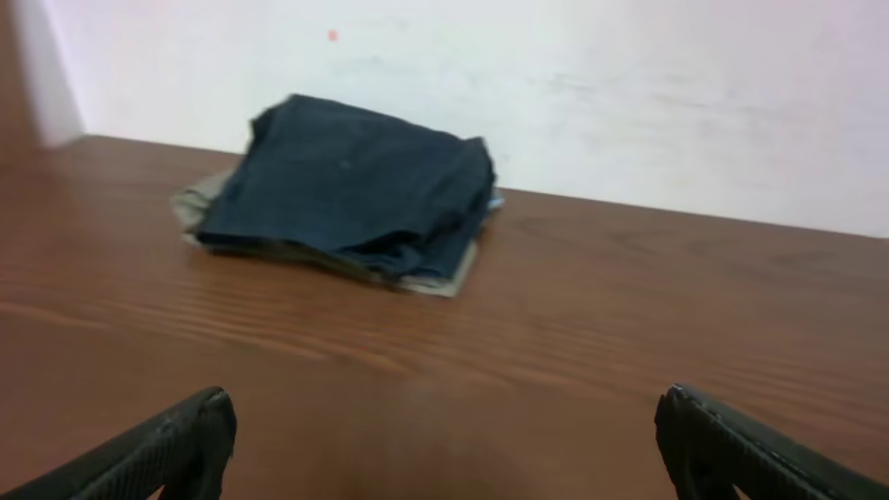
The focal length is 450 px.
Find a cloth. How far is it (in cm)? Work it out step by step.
Position in the image: (356, 185)
Endpoints: (238, 169), (485, 212)
Apparent size = √((485 - 238)² + (212 - 169)²) = 251 px
Actual size ≈ 25.0 cm
Distance from the camera = focal length · actual size / apparent size = 450 · 25.0 / 251 = 44.8 cm
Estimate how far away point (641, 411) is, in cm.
31.4
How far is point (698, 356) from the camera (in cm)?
36.8
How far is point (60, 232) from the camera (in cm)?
42.5
